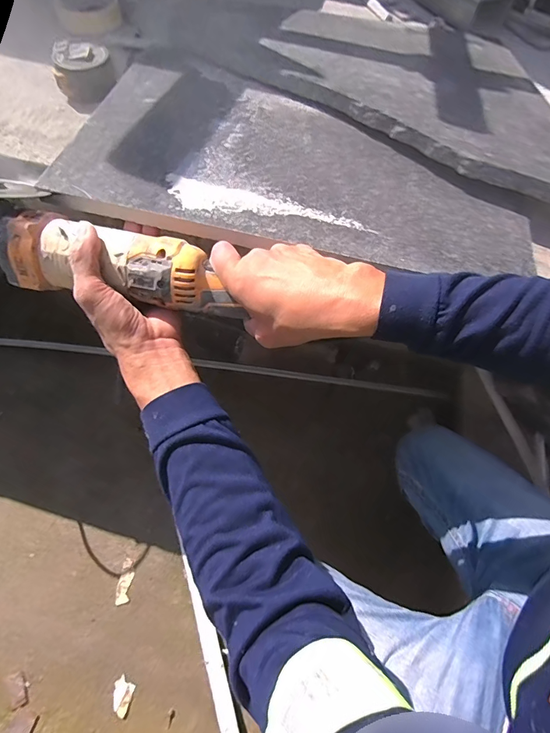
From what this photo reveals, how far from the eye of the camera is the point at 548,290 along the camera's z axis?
0.267m

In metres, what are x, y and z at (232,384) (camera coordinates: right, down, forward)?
(-0.128, 0.053, 1.120)

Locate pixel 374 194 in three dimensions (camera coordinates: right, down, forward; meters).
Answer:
(0.107, -0.184, 0.403)

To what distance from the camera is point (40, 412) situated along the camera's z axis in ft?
3.514

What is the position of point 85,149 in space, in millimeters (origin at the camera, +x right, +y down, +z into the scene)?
(-205, -235, 408)

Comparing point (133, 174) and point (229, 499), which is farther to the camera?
point (133, 174)

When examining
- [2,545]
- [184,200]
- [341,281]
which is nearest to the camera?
[341,281]

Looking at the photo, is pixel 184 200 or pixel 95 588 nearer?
pixel 184 200

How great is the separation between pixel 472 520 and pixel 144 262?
21.65 inches

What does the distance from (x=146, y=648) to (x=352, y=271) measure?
96.7cm

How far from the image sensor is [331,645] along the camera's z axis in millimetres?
233

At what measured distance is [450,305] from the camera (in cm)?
27.1

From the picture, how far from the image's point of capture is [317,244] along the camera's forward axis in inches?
14.22

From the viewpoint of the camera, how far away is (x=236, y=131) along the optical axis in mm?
443

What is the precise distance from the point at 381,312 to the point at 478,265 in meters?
0.152

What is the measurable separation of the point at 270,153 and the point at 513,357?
1.089 ft

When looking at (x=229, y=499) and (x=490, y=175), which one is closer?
(x=229, y=499)

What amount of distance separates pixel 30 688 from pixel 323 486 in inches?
31.22

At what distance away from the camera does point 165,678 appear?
82.4 cm

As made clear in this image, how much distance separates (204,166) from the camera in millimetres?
408

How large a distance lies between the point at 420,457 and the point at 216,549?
16.74 inches

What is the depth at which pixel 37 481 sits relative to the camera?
38.73 inches

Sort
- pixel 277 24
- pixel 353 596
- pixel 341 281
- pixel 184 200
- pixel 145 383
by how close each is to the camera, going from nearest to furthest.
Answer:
pixel 341 281 → pixel 145 383 → pixel 184 200 → pixel 353 596 → pixel 277 24
